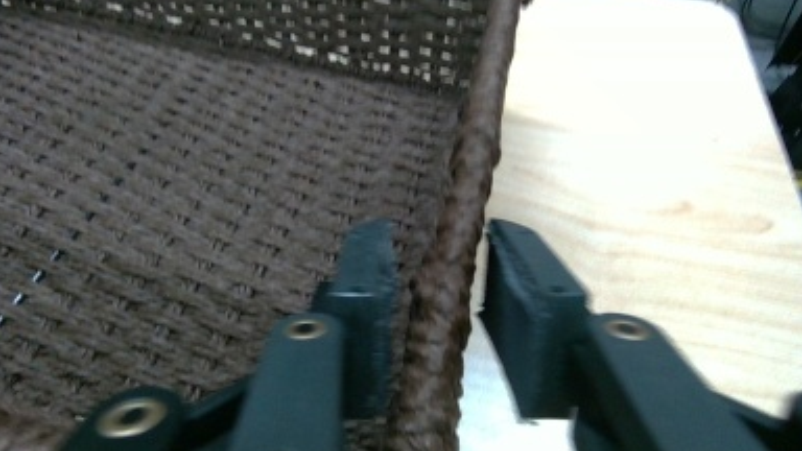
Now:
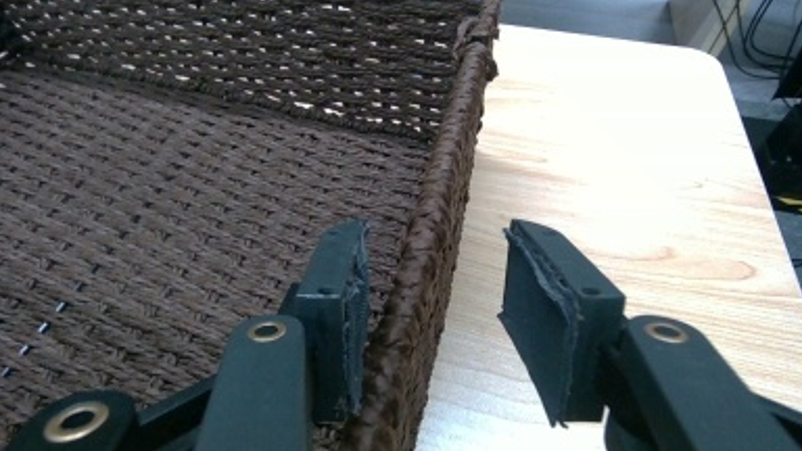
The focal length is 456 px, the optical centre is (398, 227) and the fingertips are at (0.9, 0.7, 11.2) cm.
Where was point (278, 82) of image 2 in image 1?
[279, 25]
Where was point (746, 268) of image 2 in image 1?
[763, 222]
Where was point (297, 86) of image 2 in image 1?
[300, 30]
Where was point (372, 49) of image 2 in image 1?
out of view
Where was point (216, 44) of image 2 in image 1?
out of view
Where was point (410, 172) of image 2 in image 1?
[420, 121]
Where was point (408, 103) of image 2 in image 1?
[418, 48]
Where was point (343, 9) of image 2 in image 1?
out of view
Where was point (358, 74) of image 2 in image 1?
[366, 15]
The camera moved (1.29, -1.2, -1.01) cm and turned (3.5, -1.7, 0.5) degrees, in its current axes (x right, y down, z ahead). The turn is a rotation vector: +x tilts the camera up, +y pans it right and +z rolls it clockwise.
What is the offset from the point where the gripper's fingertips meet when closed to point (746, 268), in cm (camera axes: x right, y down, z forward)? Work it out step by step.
Same point in image 1: (763, 222)
Lens distortion: small
Without the rotation = (763, 222) rotated by (-3.5, 1.7, -0.5) degrees = (786, 247)
Parallax in x = 786 − 746 = 40 px
Pixels from centre = 786 − 398 = 388 px
Depth = (focal length × move right − pixels from centre × move ahead) / parallax = (456 × 1.29 − 388 × (-1.01)) / 40 = (588.24 − (-391.88)) / 40 = 980.12 / 40 = 24.5 cm
Right of the camera ≈ 19.0 cm
Down from the camera ≈ 2.2 cm
From the fingertips = (right, down, depth) − fingertips = (19.0, 2.2, 24.5) − (0.9, 0.7, 11.2) = (18.1, 1.5, 13.3) cm
If I closed now, would that point be between the fingertips? no
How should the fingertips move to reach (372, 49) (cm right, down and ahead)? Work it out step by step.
Same point in image 1: out of view, so can't triangulate
Depth by eye ≈ 26.1 cm
Right of the camera = (x − centre x) × depth / focal length = (372 − 398) × 26.1 / 456 = -1.5 cm
Down from the camera = (y − centre y) × depth / focal length = (49 − 227) × 26.1 / 456 = -10.2 cm
From the fingertips = (right, down, depth) − fingertips = (-1.5, -10.2, 26.1) − (0.9, 0.7, 11.2) = (-2.4, -10.9, 14.9) cm
If I closed now, would that point be between the fingertips? no
